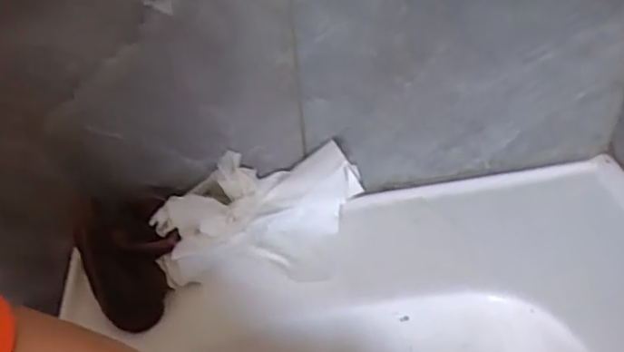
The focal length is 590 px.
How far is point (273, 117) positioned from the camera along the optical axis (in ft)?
1.529

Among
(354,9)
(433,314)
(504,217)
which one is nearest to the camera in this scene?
(354,9)

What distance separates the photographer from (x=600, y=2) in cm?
43.4

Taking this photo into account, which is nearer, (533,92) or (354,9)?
(354,9)

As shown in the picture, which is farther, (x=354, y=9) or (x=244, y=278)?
(x=244, y=278)

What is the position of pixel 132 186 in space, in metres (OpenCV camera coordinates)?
(-0.147, 0.009, 0.480)

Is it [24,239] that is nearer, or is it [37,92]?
[37,92]

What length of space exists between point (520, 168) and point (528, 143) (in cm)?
2.6

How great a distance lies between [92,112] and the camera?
0.433 m

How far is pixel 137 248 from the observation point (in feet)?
1.459

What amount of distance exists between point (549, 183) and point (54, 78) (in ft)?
1.349

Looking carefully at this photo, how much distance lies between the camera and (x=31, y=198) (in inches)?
18.85

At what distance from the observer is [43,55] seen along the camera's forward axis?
40.6 centimetres

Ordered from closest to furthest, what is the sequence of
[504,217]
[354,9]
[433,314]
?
1. [354,9]
2. [433,314]
3. [504,217]

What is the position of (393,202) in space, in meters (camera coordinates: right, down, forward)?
(0.072, 0.024, 0.520)

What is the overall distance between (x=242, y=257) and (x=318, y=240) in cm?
6.8

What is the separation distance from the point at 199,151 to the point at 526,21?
0.273 meters

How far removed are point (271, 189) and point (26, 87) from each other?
0.193m

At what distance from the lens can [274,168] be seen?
0.489 m

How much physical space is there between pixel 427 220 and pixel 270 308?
15.4 centimetres

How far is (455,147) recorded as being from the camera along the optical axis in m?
0.510

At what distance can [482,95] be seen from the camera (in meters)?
0.481

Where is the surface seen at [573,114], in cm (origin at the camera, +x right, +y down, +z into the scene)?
(22.4, -5.2, 50.1)
